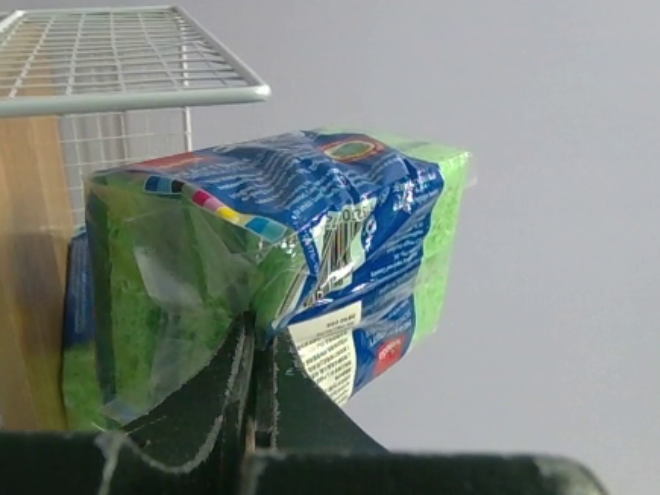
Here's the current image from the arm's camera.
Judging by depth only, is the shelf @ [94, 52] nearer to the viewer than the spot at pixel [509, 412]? yep
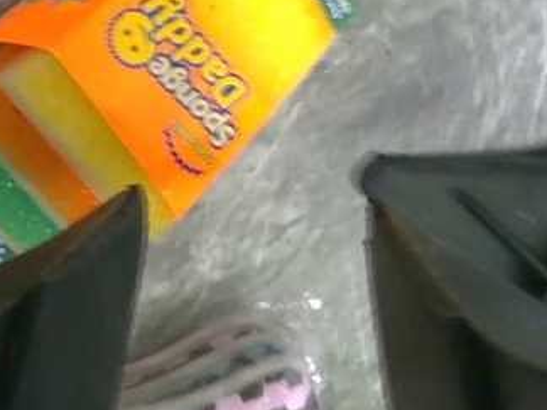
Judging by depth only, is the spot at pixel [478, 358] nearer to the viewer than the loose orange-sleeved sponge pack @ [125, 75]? yep
